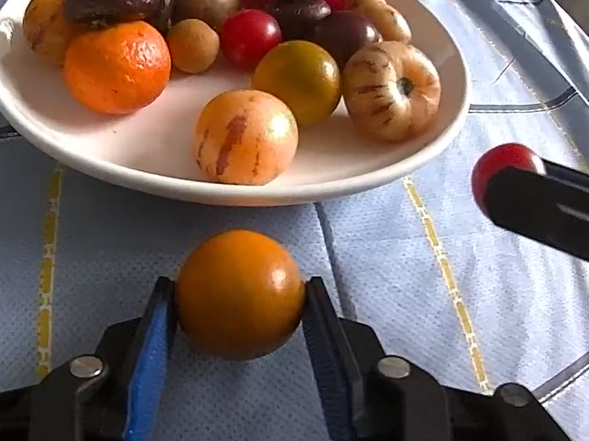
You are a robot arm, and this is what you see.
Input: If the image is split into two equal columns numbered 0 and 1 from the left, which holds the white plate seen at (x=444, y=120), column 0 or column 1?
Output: Column 1.
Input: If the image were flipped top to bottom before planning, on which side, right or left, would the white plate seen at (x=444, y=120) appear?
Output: Right.
